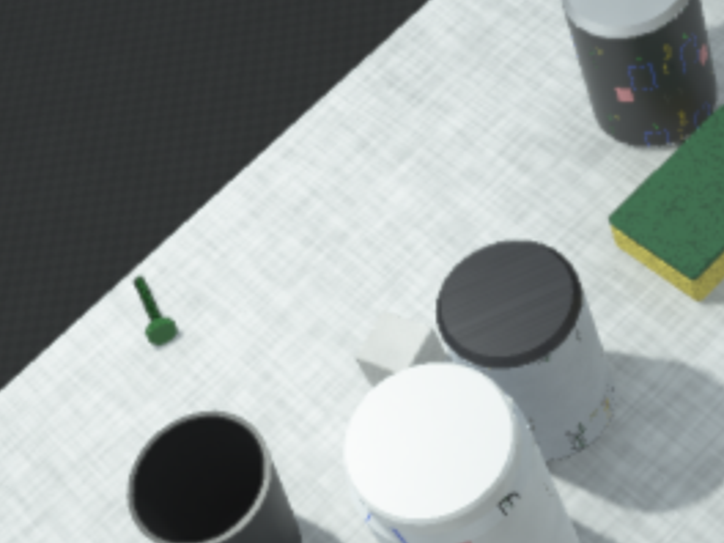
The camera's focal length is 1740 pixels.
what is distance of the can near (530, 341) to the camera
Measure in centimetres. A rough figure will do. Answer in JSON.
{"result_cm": 84}
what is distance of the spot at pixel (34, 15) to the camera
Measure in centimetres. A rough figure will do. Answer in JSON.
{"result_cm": 223}
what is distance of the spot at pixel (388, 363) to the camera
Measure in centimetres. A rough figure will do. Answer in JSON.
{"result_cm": 95}
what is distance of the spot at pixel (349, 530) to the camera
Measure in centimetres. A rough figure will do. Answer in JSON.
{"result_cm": 94}
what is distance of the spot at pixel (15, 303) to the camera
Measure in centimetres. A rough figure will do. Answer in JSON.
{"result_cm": 198}
